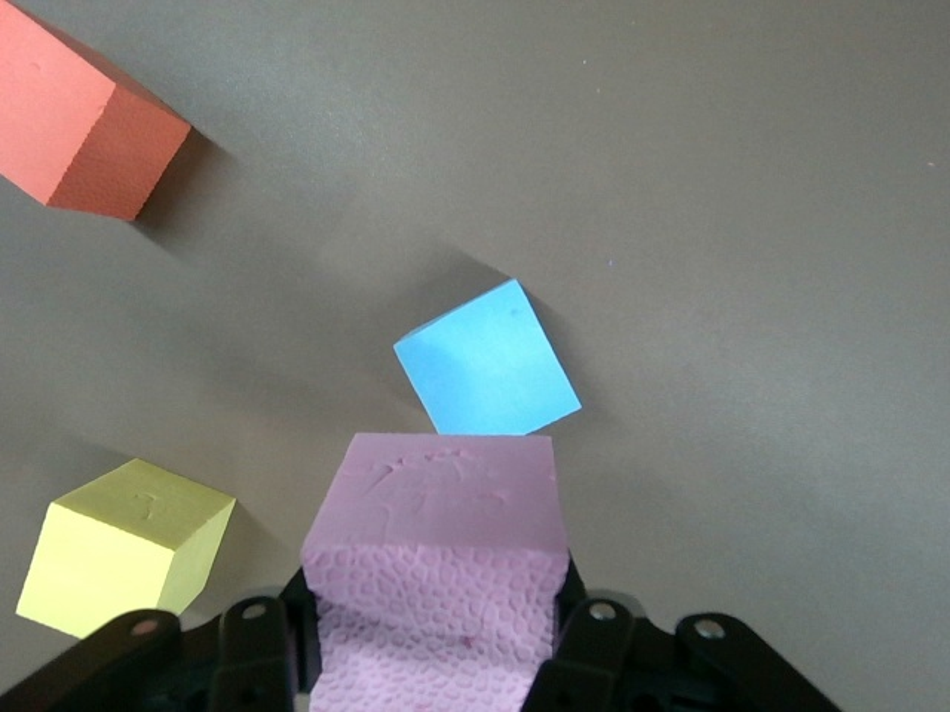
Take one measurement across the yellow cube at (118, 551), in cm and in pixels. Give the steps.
Real span ≈ 8.8 cm
Opposite edges: (44, 524), (205, 583)
Span in the image = √((205 - 44)² + (583 - 524)²) = 171 px
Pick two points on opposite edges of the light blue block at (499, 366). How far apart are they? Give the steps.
Real span ≈ 5.9 cm
Opposite edges: (423, 405), (548, 342)
Span in the image = √((548 - 423)² + (405 - 342)²) = 140 px
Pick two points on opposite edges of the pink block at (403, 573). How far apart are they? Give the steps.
Real span ≈ 5.8 cm
Opposite edges: (305, 573), (564, 573)
Span in the image = 564 - 305 = 259 px
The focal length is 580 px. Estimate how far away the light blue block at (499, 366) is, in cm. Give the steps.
Depth = focal length × real span / span in the image = 580 × 5.9 / 140 = 24.4 cm
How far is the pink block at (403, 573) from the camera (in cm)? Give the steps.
Depth = focal length × real span / span in the image = 580 × 5.8 / 259 = 13.0 cm
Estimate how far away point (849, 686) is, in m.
0.319
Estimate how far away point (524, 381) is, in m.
0.242
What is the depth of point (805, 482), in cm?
30.2
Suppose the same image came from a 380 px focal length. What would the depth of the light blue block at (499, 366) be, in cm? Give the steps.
Depth = focal length × real span / span in the image = 380 × 5.9 / 140 = 16.0 cm
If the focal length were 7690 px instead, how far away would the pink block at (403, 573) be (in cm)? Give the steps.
Depth = focal length × real span / span in the image = 7690 × 5.8 / 259 = 172.2 cm
